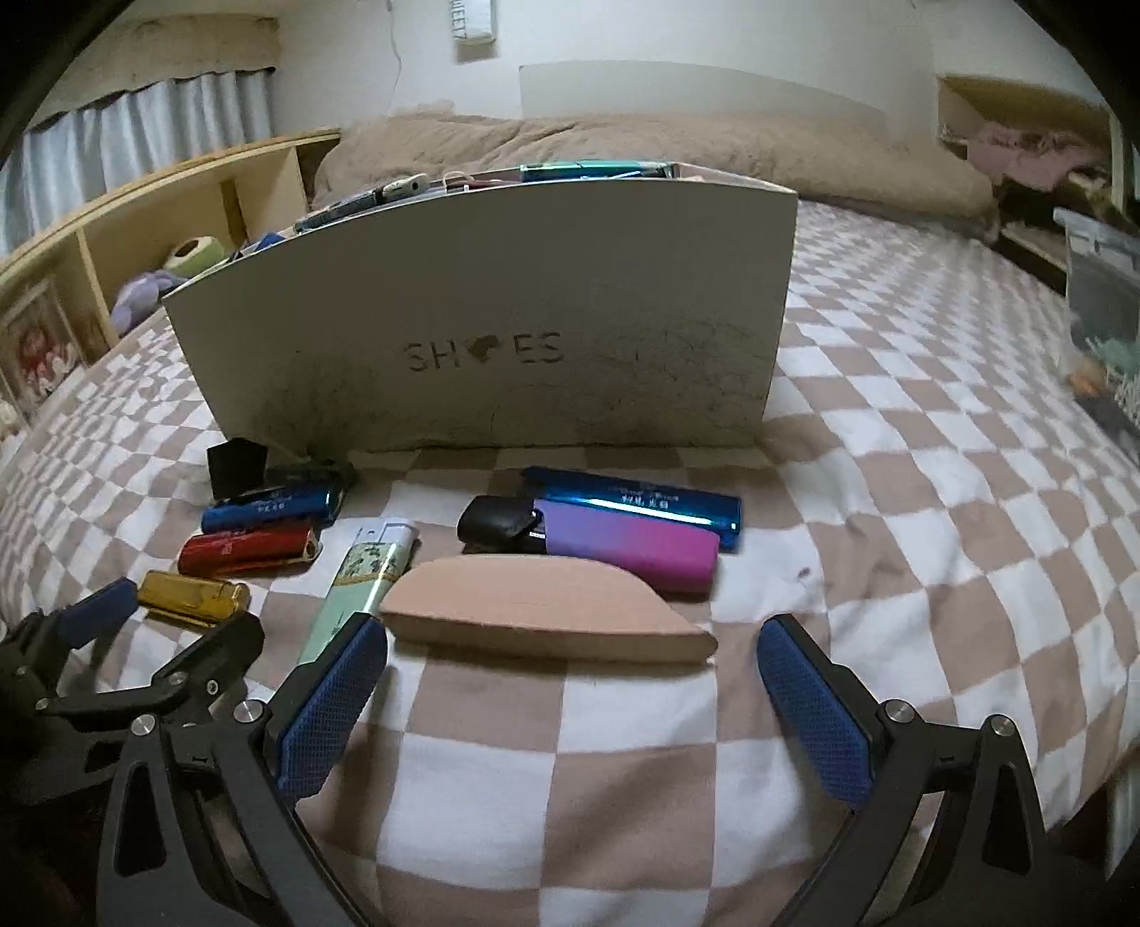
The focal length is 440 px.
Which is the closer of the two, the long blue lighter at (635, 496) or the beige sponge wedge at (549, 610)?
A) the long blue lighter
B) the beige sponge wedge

B

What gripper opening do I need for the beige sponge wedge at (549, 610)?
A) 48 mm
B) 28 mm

B

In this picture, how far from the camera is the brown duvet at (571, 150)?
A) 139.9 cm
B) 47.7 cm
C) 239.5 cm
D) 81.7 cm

D

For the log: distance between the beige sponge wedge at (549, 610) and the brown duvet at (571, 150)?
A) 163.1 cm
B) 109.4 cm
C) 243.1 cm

B

